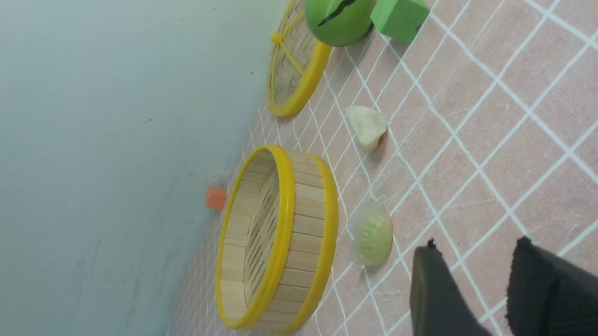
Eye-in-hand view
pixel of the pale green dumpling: 373,233
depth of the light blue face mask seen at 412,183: Not visible
